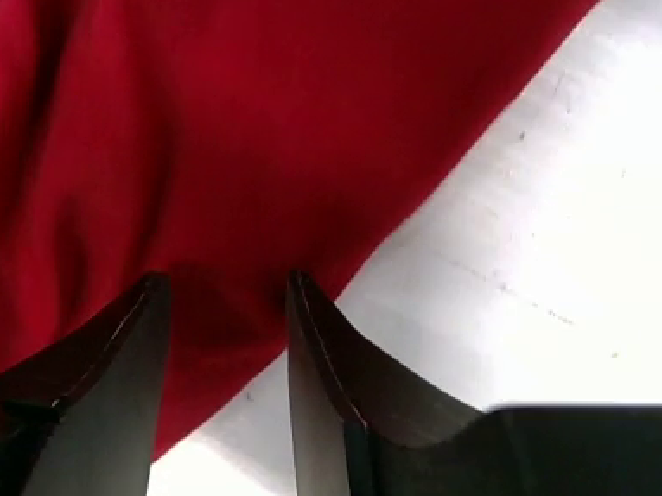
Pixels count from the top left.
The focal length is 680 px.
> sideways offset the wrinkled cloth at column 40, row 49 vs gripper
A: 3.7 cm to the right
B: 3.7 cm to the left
B
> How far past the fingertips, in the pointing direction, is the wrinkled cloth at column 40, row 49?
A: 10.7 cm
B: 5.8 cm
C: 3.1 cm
C
